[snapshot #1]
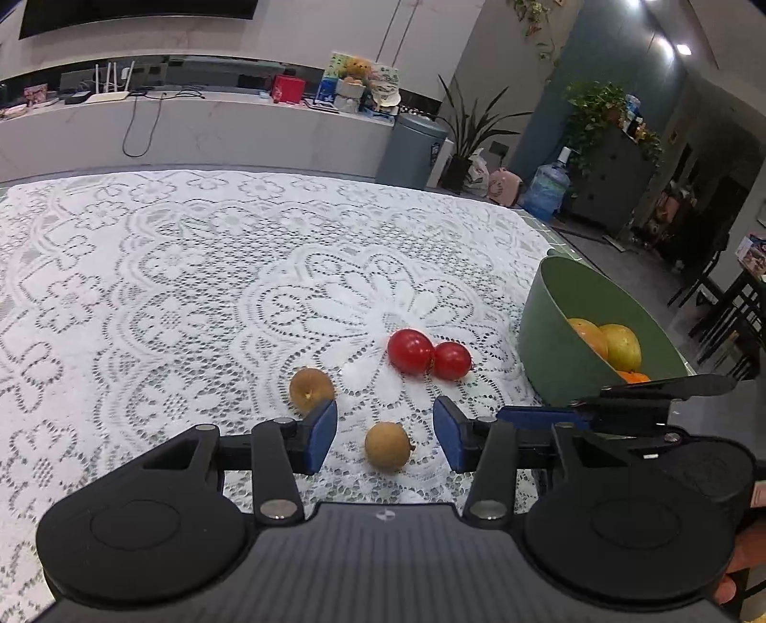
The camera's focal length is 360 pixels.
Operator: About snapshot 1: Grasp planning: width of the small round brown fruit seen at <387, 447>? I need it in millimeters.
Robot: 27 mm.
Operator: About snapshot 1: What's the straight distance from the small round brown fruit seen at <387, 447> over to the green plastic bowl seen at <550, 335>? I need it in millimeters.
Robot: 150 mm.
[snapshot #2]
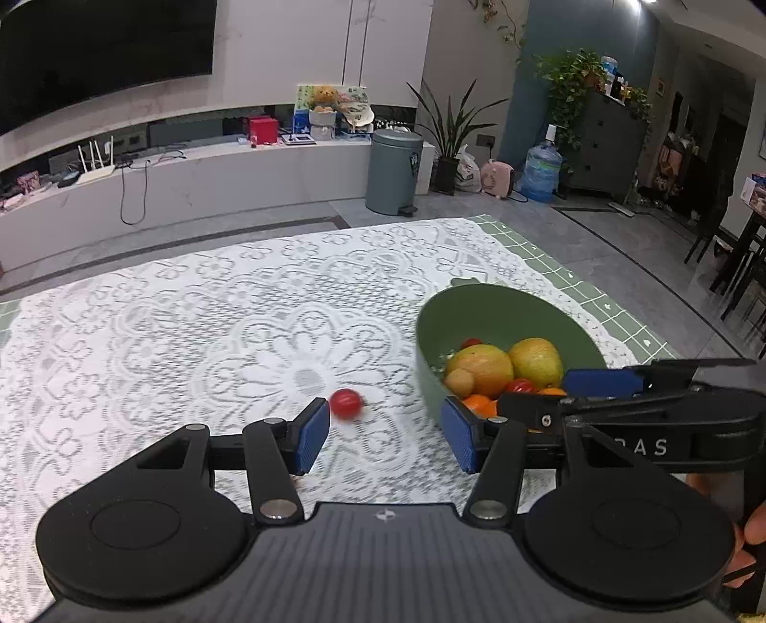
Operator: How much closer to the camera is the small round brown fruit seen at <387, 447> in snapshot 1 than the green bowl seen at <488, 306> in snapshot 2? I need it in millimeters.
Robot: 206 mm.
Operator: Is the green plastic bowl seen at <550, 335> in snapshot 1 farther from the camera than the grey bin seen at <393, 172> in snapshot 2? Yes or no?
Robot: No.
